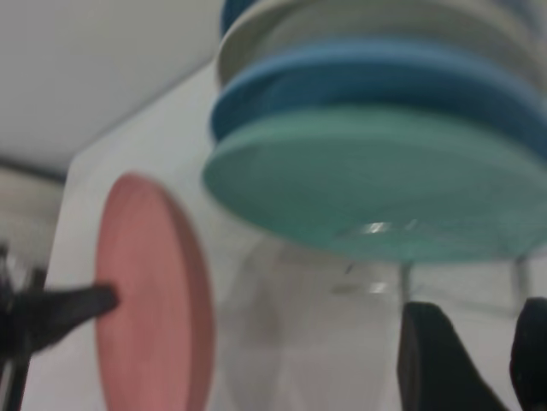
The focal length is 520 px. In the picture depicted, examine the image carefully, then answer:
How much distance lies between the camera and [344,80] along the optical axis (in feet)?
0.783

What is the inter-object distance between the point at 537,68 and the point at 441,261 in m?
0.156

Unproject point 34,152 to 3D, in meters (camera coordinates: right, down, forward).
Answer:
(-0.459, -0.112, 1.029)

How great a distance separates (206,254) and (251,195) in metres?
0.297

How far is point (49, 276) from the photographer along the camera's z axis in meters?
0.965

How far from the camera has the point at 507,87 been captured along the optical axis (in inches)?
9.28

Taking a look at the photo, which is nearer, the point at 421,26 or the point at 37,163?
the point at 421,26

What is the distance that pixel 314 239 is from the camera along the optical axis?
0.385m

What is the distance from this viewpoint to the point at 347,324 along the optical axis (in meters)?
0.431

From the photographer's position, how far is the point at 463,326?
358 millimetres

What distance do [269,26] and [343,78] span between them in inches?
2.18

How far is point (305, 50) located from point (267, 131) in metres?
0.041

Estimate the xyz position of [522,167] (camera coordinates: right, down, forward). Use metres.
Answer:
(0.115, -0.019, 0.239)

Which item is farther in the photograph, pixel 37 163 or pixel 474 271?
pixel 37 163

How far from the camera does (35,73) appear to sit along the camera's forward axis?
792 mm

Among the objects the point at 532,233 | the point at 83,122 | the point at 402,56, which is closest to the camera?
the point at 402,56

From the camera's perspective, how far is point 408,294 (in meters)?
0.395
